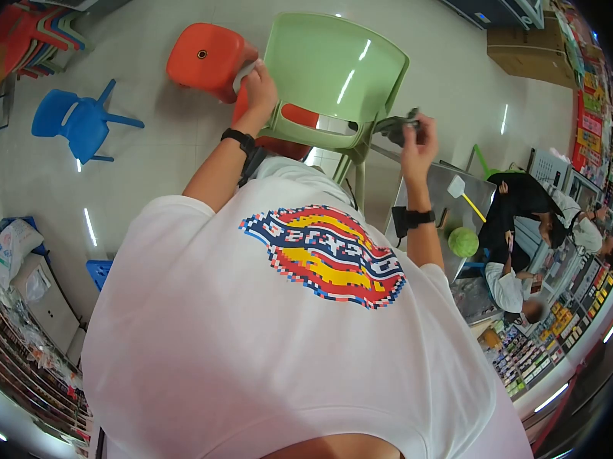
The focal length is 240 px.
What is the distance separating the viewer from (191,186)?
341mm

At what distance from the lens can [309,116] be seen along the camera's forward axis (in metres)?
0.797

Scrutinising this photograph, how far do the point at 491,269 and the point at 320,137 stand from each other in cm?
243.3

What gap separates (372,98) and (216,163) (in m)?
0.413

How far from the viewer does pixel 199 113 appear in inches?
46.38

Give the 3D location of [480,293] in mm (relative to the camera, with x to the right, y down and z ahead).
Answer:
(2010, 737, 2071)

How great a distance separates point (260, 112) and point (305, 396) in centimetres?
45.4

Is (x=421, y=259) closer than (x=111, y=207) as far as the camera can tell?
Yes

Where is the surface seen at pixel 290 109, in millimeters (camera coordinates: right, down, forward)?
(-51, -441, 785)

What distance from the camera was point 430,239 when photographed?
424 mm

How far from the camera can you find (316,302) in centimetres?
21.4

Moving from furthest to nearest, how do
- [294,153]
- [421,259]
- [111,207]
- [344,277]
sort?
[111,207], [294,153], [421,259], [344,277]

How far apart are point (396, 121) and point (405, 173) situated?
4.35 inches

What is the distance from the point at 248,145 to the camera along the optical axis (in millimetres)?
409

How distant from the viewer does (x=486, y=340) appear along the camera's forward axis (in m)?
1.753

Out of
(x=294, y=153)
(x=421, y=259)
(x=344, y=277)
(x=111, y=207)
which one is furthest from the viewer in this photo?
(x=111, y=207)

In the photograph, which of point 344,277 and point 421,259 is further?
point 421,259

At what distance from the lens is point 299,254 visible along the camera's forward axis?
0.259 metres

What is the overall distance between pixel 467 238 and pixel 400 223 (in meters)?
0.894

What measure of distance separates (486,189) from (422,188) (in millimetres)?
2021

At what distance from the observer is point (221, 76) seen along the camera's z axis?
792 millimetres

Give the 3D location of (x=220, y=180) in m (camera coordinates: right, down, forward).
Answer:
(-0.136, -0.078, 0.351)
